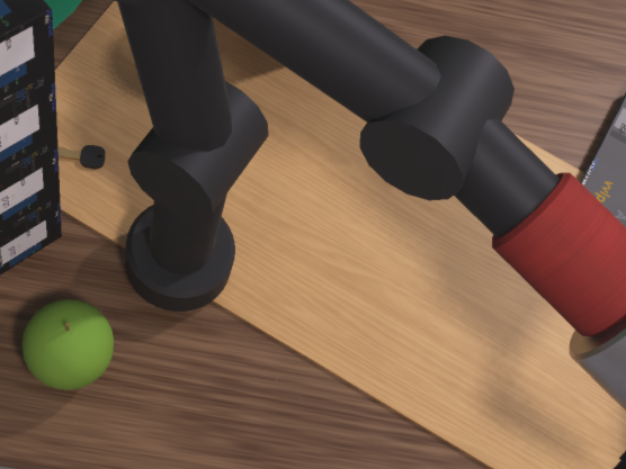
Question: Which is further into the scene, point (x=364, y=35) or the key at (x=86, y=155)?
Answer: the key at (x=86, y=155)

Question: Nearer to camera: point (x=187, y=161), or point (x=274, y=170)?
Answer: point (x=187, y=161)

Question: Find the depth of point (x=620, y=147).
Answer: approx. 95.4 cm

Question: Compute the depth of point (x=369, y=6) in camera coordinates.
Answer: approx. 99.5 cm

